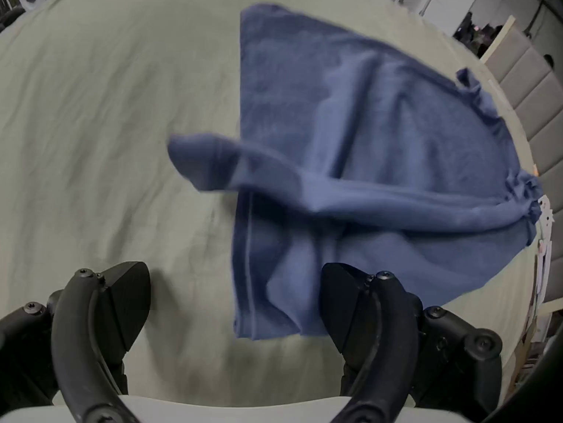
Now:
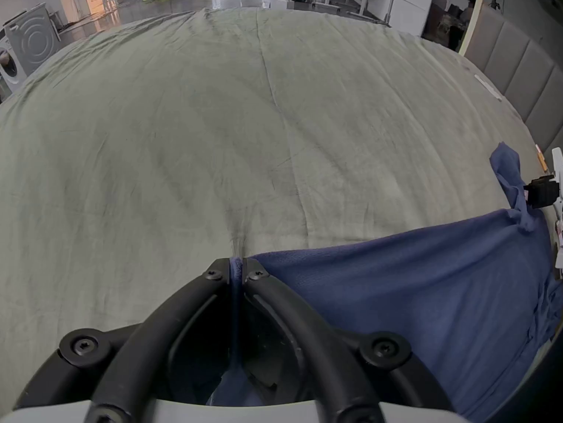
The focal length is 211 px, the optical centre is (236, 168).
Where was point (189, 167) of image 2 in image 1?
[212, 37]
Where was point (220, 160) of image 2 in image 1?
[239, 37]
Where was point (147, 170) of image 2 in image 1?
[174, 36]
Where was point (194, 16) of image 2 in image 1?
out of view
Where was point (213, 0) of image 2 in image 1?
out of view
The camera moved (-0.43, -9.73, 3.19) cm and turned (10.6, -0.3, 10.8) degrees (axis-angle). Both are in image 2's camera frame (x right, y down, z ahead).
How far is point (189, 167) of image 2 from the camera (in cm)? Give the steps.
Same point in image 1: (212, 37)
Lens distortion: too large to triangulate
Depth: about 19.6 cm
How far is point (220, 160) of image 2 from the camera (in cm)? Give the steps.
Same point in image 1: (239, 37)
Lens distortion: too large to triangulate
Depth: about 20.0 cm
